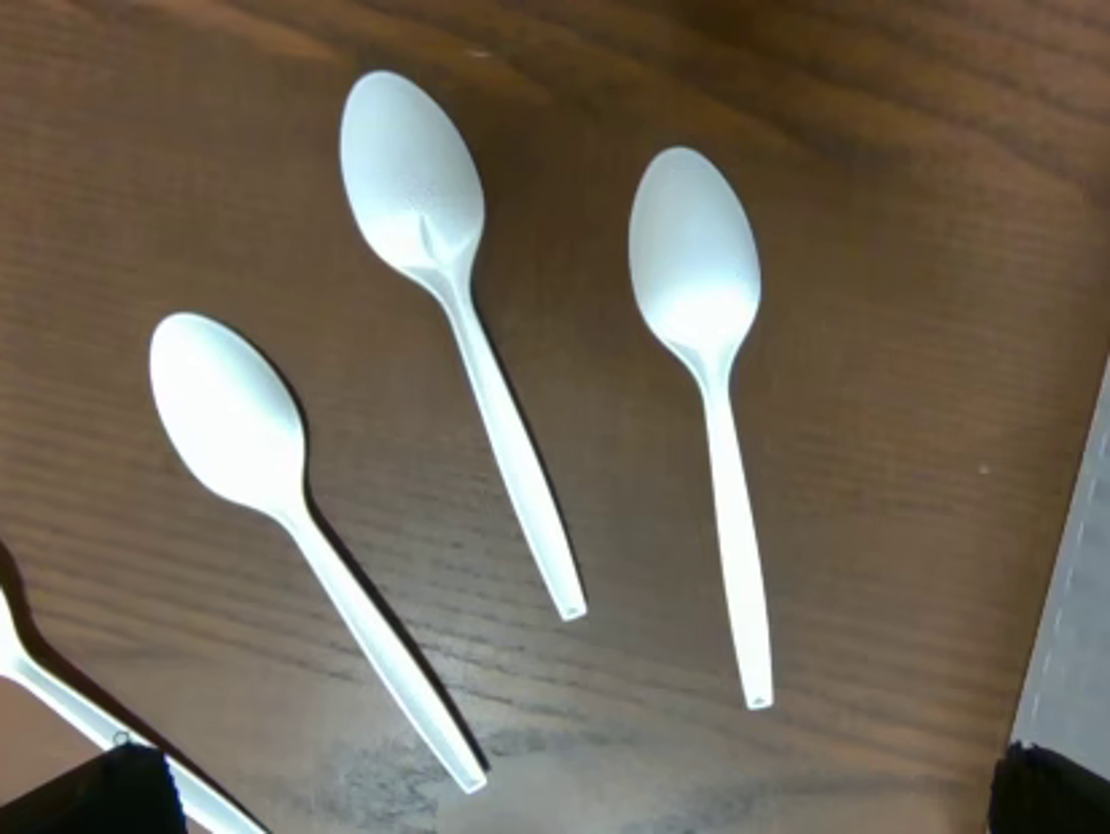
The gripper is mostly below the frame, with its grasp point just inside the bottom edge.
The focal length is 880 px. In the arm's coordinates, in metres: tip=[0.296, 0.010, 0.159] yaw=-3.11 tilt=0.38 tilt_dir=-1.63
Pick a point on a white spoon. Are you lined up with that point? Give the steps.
White spoon: at (689, 232)
Going straight down, the gripper lands at: (550, 551)
Offset right in the image ≈ 0.040 m
Offset up in the image ≈ 0.094 m
Image right, in the arm's axes = (cos(yaw), sin(yaw)) = (cos(-3.11), sin(-3.11)) = (-1.000, -0.032)
Image up, in the arm's axes = (-sin(yaw), cos(yaw)) = (0.032, -1.000)
Move = offset right × image right + offset up × image up = 0.040 × (-1.000, -0.032) + 0.094 × (0.032, -1.000) = (-0.037, -0.095) m
Target = tip + move = (0.296, 0.010) + (-0.037, -0.095) = (0.259, -0.085) m
Length of the move = √((-0.037)² + (-0.095)²) = 0.102 m
Lined up (within 0.02 m)? 0.102 ≥ 0.02, so no
